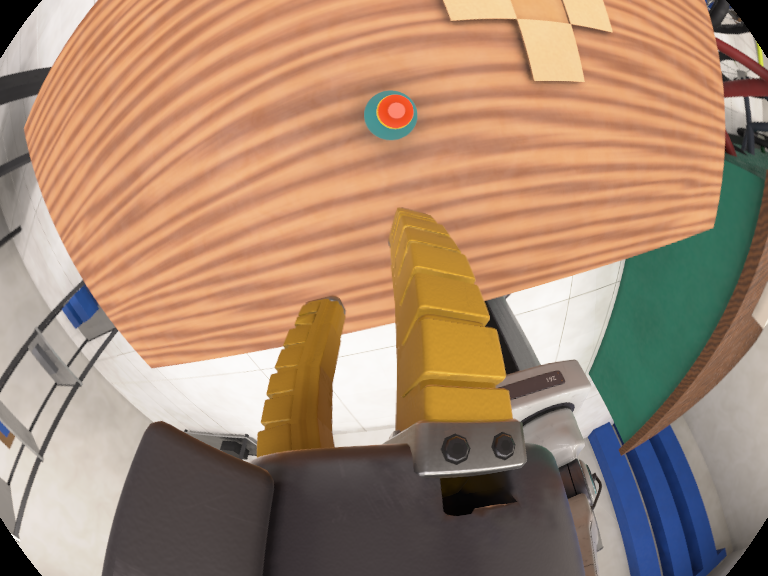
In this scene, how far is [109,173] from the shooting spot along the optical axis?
0.987 feet

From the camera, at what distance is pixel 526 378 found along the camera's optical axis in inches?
17.18

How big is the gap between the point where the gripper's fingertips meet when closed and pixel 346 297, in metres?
0.347

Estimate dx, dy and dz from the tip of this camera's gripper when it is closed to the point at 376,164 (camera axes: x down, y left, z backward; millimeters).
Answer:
(-177, 13, -209)

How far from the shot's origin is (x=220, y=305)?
48.9 centimetres

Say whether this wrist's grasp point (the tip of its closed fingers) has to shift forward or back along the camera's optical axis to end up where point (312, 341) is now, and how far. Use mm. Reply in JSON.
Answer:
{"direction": "back", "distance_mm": 24}

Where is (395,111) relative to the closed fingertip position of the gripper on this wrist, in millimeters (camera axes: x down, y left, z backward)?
(-126, -5, -17)

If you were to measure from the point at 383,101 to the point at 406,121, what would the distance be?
0.023 meters

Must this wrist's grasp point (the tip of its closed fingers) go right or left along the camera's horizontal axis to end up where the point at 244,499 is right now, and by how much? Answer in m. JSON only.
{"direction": "left", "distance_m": 0.022}

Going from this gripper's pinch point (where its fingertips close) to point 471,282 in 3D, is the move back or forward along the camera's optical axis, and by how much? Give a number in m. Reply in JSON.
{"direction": "back", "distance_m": 0.075}

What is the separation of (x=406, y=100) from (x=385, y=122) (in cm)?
2.3

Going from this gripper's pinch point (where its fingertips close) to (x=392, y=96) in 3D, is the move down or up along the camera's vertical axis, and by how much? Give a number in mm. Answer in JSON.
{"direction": "up", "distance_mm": 142}

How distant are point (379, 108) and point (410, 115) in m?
0.023

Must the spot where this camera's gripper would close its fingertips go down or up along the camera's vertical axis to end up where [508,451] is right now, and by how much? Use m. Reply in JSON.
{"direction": "down", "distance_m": 0.021}

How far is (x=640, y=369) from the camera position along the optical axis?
4.079 feet

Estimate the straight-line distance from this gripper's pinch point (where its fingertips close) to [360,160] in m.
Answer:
0.277

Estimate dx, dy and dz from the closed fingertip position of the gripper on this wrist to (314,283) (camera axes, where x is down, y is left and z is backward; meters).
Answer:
(-0.012, 0.124, -0.321)

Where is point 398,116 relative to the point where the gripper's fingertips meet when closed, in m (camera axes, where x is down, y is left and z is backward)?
(-0.123, -0.007, -0.019)

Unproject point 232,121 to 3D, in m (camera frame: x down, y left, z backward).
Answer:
(-0.243, 0.221, -0.298)

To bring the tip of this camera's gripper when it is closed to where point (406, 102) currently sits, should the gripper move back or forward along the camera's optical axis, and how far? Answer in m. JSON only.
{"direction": "forward", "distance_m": 0.020}
